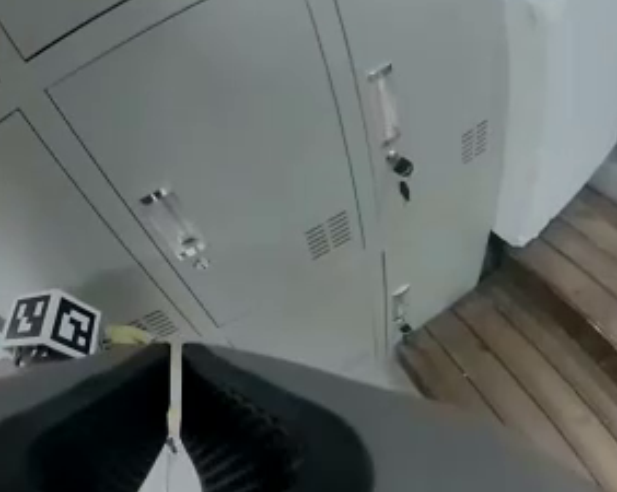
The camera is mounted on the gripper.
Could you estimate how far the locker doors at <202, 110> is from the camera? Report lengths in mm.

293 mm

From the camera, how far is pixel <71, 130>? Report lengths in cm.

23.5 cm

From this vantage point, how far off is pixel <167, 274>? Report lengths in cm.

39.7 cm

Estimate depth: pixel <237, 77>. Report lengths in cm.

29.1 cm

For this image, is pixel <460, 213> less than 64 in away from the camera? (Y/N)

Y

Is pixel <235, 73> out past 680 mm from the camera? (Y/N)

N

